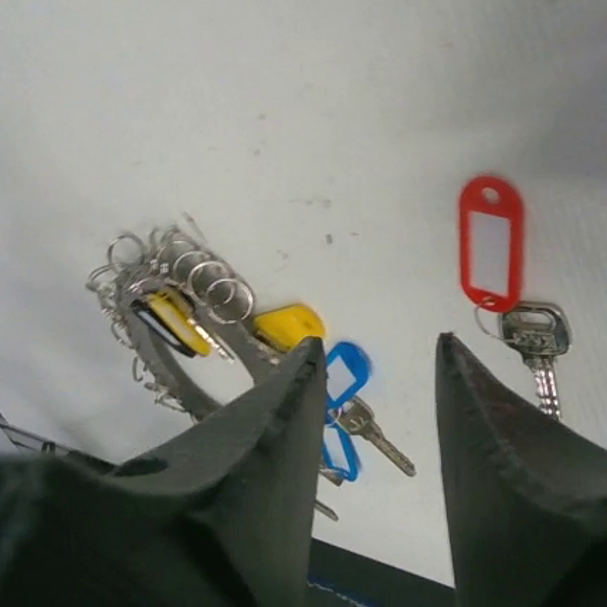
Distance, please: fingertips to the red tag at (491, 210). Roughly is fine. Reply in plain English.
6 centimetres away.

How far in front of the tool tip does the yellow tag at (290, 324) sit along the tool axis, ignoring sideways offset? Roughly is fine. Reply in plain English.
The yellow tag at (290, 324): 8 centimetres.

How far does the yellow tag at (290, 324) sit to either side of the jaws? Roughly is fine. Reply in plain English.
4 centimetres left or so.

